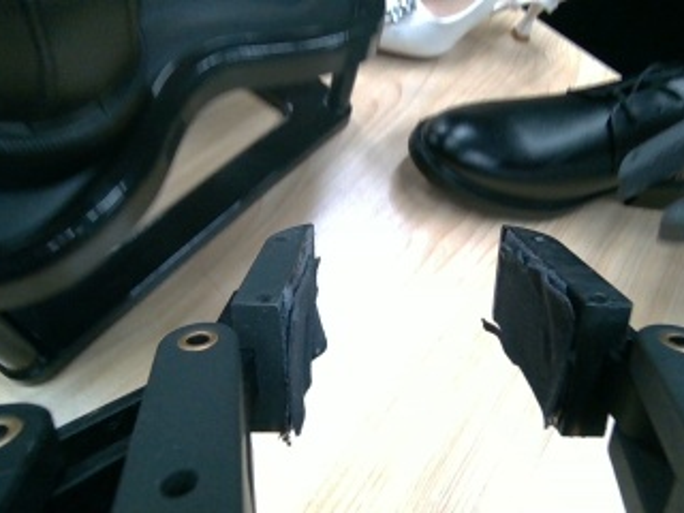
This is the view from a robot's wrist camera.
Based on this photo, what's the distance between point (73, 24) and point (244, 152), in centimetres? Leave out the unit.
17.3
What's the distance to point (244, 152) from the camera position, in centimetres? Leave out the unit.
31.0
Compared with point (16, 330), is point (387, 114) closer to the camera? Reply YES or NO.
NO
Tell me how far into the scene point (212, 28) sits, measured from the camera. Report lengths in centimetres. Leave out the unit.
21.0
